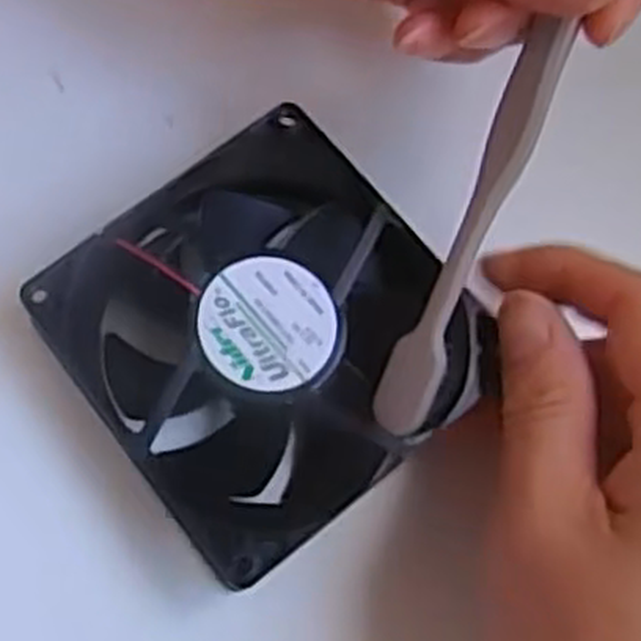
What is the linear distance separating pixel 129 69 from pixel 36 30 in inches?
1.26

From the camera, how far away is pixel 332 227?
27.1cm

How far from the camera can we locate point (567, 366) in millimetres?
238

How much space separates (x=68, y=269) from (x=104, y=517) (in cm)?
6.6

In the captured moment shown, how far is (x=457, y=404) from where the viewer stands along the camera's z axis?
251 millimetres

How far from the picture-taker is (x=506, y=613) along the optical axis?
21.8 centimetres

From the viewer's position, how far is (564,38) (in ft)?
0.747

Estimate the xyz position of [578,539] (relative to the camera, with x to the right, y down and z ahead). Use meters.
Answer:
(0.049, 0.042, 0.212)

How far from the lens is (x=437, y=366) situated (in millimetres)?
245

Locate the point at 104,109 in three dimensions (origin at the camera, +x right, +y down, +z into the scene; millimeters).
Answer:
(-65, -64, 289)

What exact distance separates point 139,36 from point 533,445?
0.166 meters

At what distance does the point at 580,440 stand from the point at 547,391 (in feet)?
0.042

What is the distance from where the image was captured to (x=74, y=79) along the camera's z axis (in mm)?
289

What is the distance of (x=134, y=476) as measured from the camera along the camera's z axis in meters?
0.261

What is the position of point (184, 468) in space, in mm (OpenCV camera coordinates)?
(-36, 39, 262)

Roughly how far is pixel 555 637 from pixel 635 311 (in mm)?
74

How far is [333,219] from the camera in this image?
0.888ft
